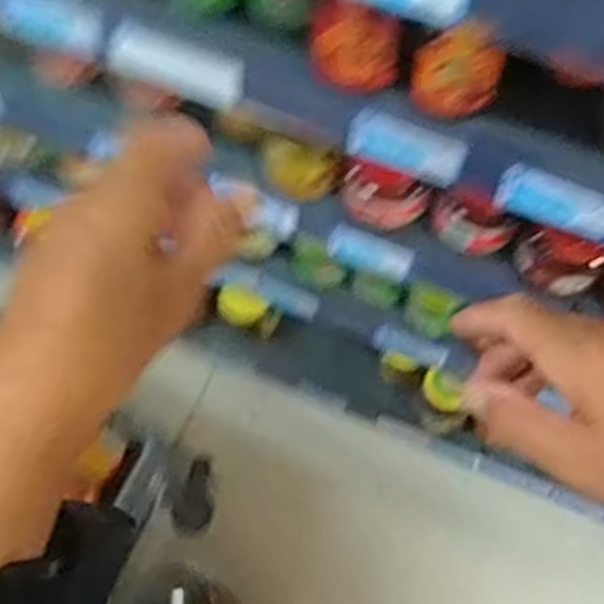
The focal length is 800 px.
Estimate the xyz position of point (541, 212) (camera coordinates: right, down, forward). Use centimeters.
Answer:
(17.5, -6.5, 56.7)

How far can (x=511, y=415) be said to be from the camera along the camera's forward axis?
355 mm

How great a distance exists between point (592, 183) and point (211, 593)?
0.995m

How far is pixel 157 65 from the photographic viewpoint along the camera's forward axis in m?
0.621

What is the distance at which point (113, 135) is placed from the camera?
85.1cm

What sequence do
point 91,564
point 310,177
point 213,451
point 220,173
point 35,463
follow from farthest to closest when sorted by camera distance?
point 213,451 > point 220,173 > point 310,177 > point 91,564 > point 35,463

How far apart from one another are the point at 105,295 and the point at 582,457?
20.5cm

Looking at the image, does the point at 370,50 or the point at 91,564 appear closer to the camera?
the point at 91,564

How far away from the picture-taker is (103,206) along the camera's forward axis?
32.9cm

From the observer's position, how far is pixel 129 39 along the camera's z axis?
62.0 centimetres

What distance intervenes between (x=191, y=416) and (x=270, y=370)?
8.08 inches

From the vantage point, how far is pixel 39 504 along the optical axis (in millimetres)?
308

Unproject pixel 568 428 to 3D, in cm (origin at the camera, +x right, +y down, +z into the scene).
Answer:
(11.4, 5.3, 33.9)

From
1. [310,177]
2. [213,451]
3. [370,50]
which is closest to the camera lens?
[370,50]

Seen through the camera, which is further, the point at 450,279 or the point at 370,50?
the point at 450,279

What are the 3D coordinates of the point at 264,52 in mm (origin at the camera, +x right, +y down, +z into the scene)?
(-28, -189, 594)

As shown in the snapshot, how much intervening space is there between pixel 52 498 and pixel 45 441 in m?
0.021

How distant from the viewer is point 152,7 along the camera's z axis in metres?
0.604

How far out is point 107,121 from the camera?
0.844 m

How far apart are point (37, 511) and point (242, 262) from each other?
744 millimetres

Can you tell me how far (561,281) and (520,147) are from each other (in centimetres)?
17.9

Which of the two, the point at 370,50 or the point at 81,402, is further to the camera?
the point at 370,50

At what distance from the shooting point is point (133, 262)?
325 mm
